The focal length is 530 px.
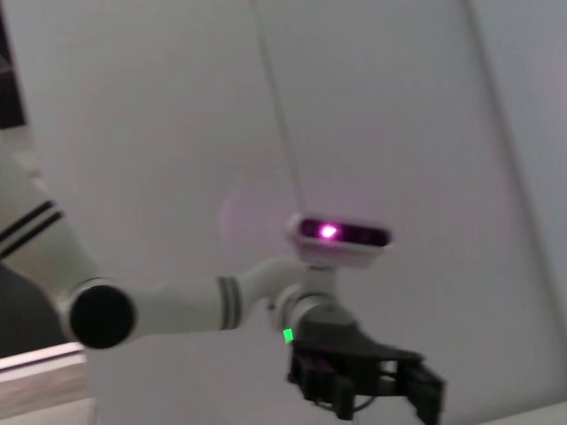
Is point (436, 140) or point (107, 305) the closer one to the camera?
point (107, 305)

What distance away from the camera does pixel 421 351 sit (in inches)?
33.71

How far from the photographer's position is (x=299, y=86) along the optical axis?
832 millimetres

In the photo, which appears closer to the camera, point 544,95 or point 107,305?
point 107,305

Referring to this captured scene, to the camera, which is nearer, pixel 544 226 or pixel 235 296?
pixel 235 296

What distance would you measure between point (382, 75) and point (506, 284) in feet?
1.275

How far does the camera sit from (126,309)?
496 mm

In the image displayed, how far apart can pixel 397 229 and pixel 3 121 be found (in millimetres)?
3187

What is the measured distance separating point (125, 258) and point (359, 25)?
50.8 cm

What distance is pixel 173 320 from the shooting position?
1.745 ft

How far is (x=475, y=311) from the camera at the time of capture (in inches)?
33.99

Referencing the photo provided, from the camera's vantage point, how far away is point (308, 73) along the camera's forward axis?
834 millimetres

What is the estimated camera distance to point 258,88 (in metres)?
0.825

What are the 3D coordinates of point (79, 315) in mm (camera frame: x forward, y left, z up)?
(485, 188, -91)

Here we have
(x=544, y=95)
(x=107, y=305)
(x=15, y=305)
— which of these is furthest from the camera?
(x=15, y=305)

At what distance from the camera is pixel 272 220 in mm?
830

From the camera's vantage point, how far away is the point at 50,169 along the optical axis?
80.1 centimetres

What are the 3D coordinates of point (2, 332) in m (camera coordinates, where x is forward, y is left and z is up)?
(2.555, 1.355, -0.560)

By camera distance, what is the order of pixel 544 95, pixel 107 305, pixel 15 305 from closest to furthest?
pixel 107 305, pixel 544 95, pixel 15 305

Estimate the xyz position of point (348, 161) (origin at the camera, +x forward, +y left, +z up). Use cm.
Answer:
(84.2, -9.3, 8.2)

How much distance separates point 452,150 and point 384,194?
5.16 inches

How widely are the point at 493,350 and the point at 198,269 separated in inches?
19.11

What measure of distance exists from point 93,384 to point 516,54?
81.6 cm
